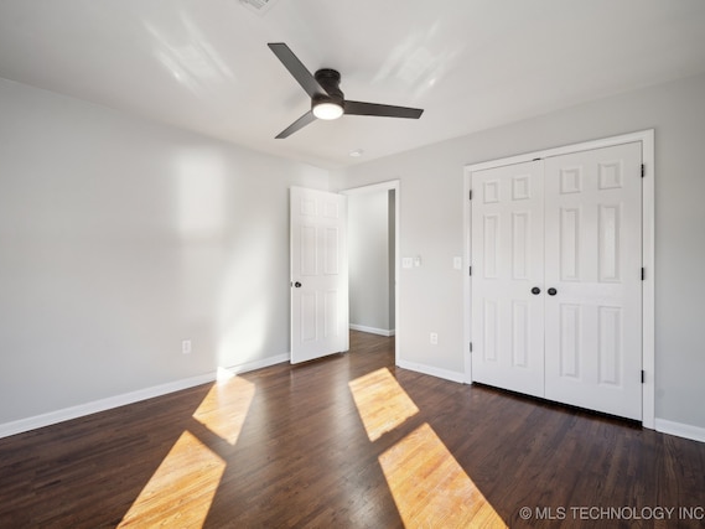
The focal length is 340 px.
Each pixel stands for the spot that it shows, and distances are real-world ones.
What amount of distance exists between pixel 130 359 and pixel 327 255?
243cm

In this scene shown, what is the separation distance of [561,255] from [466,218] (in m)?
0.92

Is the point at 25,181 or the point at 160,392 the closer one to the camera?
the point at 25,181

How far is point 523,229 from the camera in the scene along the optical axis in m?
3.13

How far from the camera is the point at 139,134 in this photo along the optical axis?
3.03 meters

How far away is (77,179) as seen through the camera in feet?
8.88

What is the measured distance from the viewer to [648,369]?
101 inches

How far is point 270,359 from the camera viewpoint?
13.5 ft

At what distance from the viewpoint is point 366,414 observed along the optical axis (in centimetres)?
279

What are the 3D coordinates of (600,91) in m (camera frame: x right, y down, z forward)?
(1.89, -1.33, 2.63)

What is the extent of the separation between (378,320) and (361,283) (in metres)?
0.74

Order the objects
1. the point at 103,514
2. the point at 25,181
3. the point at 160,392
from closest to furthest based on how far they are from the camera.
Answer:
1. the point at 103,514
2. the point at 25,181
3. the point at 160,392

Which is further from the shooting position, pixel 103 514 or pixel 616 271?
pixel 616 271

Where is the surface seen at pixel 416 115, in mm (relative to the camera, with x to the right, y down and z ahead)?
(451, -1045, 2400)

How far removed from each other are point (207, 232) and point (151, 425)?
1.82 m

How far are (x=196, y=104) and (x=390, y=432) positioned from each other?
9.83ft

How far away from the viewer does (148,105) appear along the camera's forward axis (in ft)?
9.21

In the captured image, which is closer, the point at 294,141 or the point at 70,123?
the point at 70,123

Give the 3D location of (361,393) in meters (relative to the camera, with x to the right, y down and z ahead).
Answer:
(0.08, 1.22, 3.23)

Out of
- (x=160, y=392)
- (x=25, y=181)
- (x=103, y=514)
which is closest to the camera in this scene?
(x=103, y=514)

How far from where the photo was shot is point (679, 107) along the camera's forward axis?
2.47m

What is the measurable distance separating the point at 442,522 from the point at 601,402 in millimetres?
1931

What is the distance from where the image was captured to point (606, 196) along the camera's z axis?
272 cm
